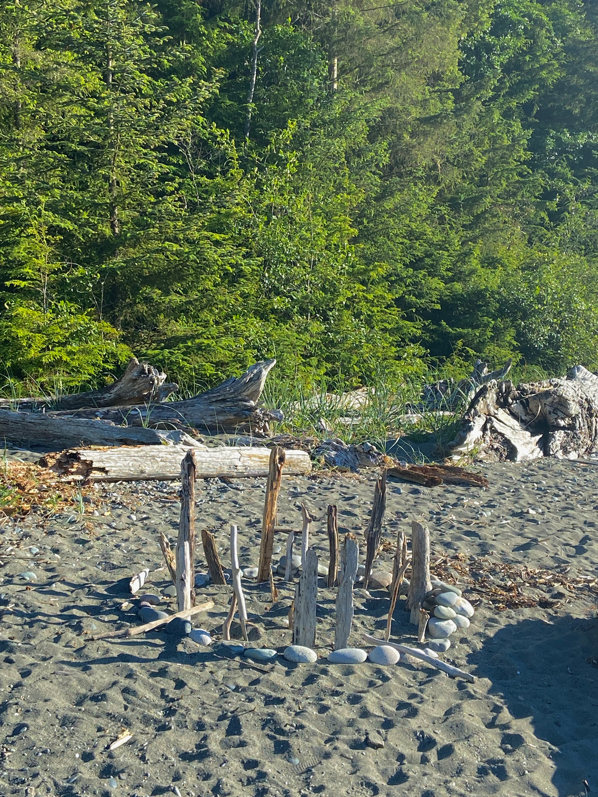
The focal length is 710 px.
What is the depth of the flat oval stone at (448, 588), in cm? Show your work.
Endpoints: (431, 583), (461, 591)
Actual span ~ 16.7 cm
Span in the image = sqrt((461 - 431)**2 + (591 - 583)**2) = 31 px
Distance from the camera = focal length * actual span / span in the image = 710 * 16.7 / 31 = 382.5 cm
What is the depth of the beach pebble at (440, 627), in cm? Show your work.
Endpoints: (427, 627), (457, 627)
Actual span ~ 14.7 cm
Span in the image = 457 - 427 = 30 px
Distance from the camera = focal length * actual span / span in the image = 710 * 14.7 / 30 = 347.9 cm
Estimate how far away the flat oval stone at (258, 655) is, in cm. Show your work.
Endpoints: (243, 653), (277, 655)
Actual span ~ 15.2 cm
Span in the image = sqrt((277 - 243)**2 + (655 - 653)**2) = 34 px
Distance from the camera = focal length * actual span / span in the image = 710 * 15.2 / 34 = 317.4 cm
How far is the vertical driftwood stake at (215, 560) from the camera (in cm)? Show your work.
Endpoints: (205, 529), (219, 584)
Actual span ~ 31.0 cm
Span in the image = sqrt((219 - 205)**2 + (584 - 529)**2) = 57 px
Distance from the camera = focal length * actual span / span in the image = 710 * 31.0 / 57 = 386.1 cm
